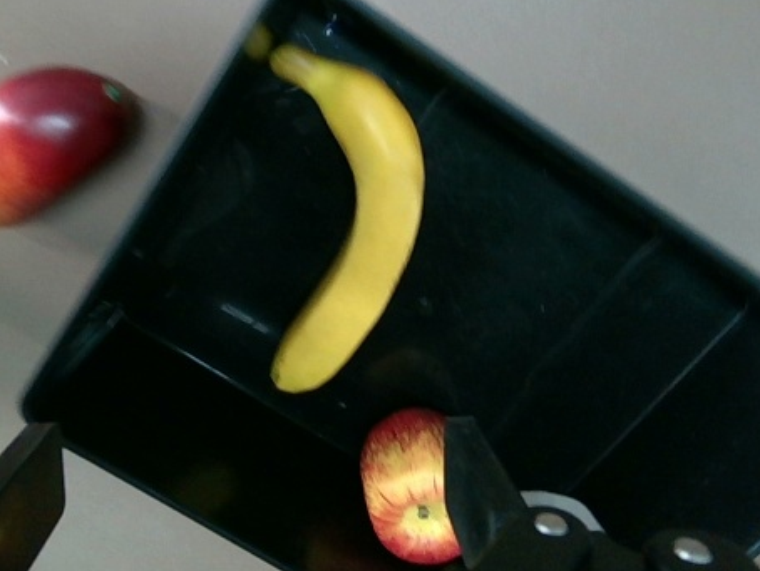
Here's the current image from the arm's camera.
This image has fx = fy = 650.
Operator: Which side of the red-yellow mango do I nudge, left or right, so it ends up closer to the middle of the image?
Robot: left
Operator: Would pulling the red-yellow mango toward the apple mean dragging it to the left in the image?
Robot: no
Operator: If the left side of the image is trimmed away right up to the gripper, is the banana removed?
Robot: no
